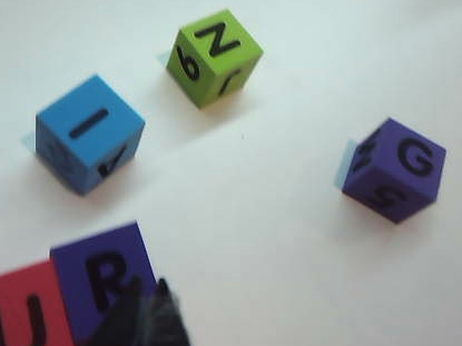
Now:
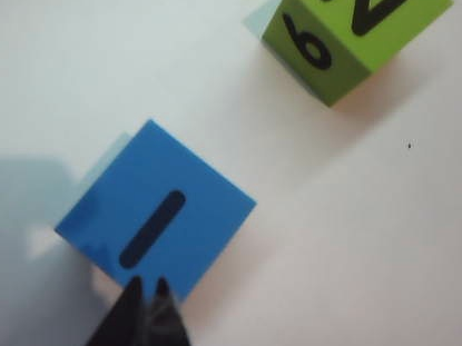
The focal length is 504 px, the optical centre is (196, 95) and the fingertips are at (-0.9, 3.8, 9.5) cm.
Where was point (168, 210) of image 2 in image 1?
[98, 116]
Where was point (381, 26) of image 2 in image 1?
[225, 55]
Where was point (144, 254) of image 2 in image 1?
[83, 133]
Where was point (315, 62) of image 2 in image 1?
[191, 76]
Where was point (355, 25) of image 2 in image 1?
[211, 51]
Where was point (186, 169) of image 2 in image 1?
[111, 99]
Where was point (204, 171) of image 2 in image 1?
[120, 103]
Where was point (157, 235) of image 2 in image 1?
[91, 126]
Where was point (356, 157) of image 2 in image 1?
[211, 138]
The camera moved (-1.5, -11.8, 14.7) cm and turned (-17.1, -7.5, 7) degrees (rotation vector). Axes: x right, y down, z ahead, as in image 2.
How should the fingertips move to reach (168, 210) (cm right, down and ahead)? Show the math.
Match in image 1: (98, 116)
Lens distortion: small
Corrected for the turn = (98, 116) rotated by (17.1, 7.5, -7) degrees = (158, -28)
Parallax in y = -28 − 210 = -238 px
Pixels from centre = -28 − 95 = -123 px
Depth = (focal length × move down − pixels from centre × move ahead) ÷ parallax = (504 × (-11.8) − (-123) × 14.7) ÷ (-238) = (-5947.2 − (-1808.1)) ÷ (-238) = -4139.1 ÷ (-238) = 17.4 cm
Right of the camera = (x − centre x) × depth ÷ focal length = (168 − 196) × 17.4 ÷ 504 = -1.0 cm
Down from the camera = (y − centre y) × depth ÷ focal length = (210 − 95) × 17.4 ÷ 504 = 4.0 cm
From the fingertips = (right, down, depth) − fingertips = (-1.0, 4.0, 17.4) − (-0.9, 3.8, 9.5) = (-0.1, 0.2, 7.9) cm
Between the fingers? no
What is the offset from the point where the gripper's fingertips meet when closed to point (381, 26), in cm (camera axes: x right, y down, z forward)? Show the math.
Match in image 1: (225, 55)
Lens distortion: small
Corrected for the turn = (225, 55) rotated by (17.1, 7.5, -7) degrees = (282, -115)
Parallax in y = -115 − 26 = -141 px
Pixels from centre = -115 − 95 = -210 px
Depth = (focal length × move down − pixels from centre × move ahead) ÷ parallax = (504 × (-11.8) − (-210) × 14.7) ÷ (-141) = (-5947.2 − (-3087)) ÷ (-141) = -2860.2 ÷ (-141) = 20.3 cm
Right of the camera = (x − centre x) × depth ÷ focal length = (381 − 196) × 20.3 ÷ 504 = 7.5 cm
Down from the camera = (y − centre y) × depth ÷ focal length = (26 − 95) × 20.3 ÷ 504 = -2.8 cm
From the fingertips = (right, down, depth) − fingertips = (7.5, -2.8, 20.3) − (-0.9, 3.8, 9.5) = (8.4, -6.6, 10.8) cm
Between the fingers? no
